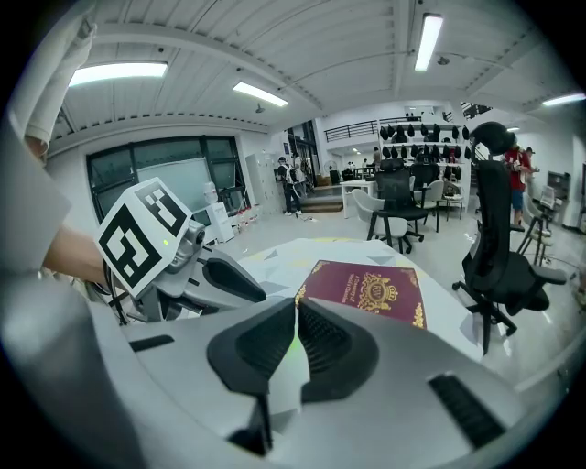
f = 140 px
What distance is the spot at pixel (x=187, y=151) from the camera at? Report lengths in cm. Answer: 242.2 centimeters
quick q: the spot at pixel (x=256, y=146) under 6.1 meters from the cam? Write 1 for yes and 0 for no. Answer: 1
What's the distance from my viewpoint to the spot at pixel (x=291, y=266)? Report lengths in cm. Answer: 42.7 centimeters
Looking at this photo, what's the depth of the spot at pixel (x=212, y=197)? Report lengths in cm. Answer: 252.2 centimeters
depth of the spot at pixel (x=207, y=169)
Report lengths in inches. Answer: 112.7 inches
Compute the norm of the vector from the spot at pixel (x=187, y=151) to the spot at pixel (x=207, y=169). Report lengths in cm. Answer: 64.5 centimeters
